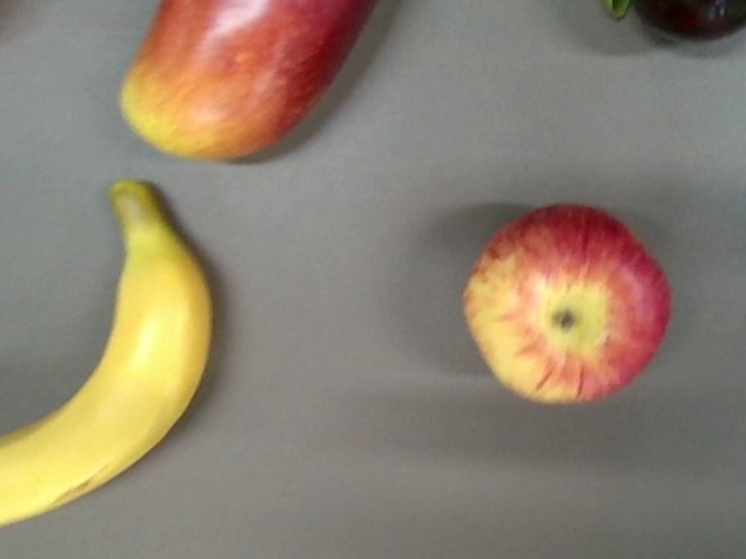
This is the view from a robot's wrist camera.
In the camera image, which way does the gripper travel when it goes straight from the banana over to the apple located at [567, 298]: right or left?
right

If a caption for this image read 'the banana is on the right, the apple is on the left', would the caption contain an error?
yes

